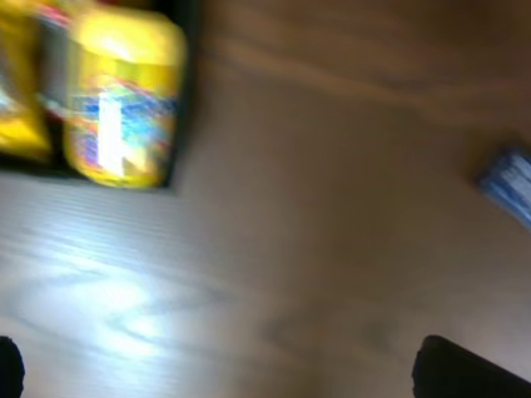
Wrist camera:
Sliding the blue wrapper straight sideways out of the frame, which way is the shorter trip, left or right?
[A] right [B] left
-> A
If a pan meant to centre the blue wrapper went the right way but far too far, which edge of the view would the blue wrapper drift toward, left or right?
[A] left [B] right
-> A
